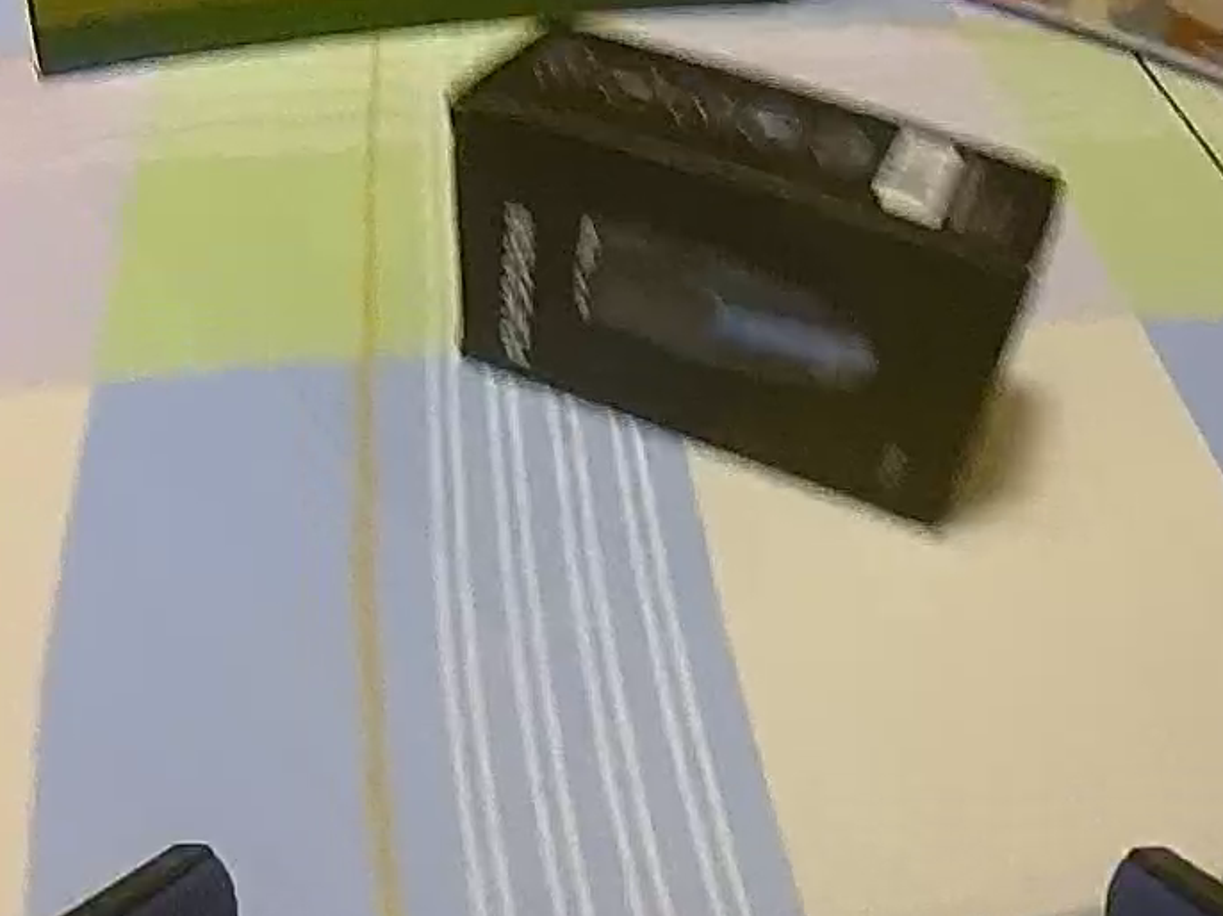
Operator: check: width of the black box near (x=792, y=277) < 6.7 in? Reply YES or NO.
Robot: YES
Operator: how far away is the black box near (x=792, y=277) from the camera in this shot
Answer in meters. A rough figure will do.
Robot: 0.27 m, roughly.
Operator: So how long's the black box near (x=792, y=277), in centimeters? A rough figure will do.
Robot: It's 12 cm long.
